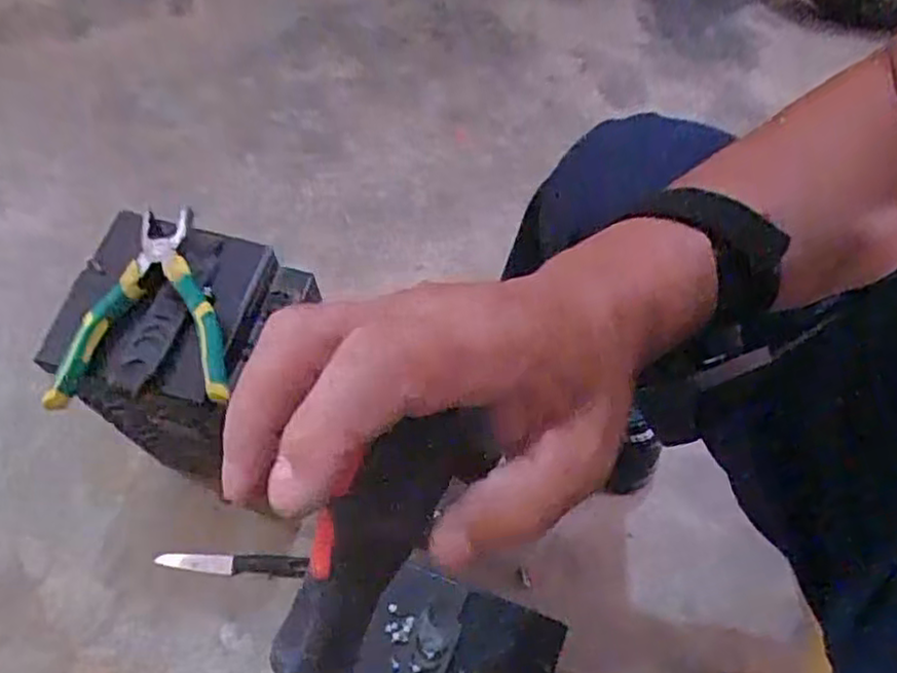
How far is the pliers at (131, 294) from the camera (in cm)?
57.6
